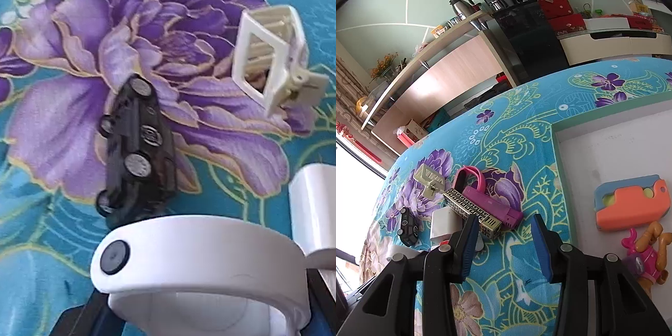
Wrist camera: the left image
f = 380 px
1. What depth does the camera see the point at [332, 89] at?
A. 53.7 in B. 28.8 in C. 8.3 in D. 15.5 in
C. 8.3 in
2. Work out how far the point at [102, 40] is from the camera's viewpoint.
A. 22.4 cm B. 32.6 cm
A. 22.4 cm
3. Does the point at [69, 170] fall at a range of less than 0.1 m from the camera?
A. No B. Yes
A. No
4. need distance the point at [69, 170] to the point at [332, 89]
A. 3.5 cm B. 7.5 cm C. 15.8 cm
C. 15.8 cm
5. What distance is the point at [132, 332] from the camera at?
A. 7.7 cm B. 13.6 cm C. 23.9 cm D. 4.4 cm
B. 13.6 cm
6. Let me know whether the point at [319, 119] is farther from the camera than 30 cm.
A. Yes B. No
B. No
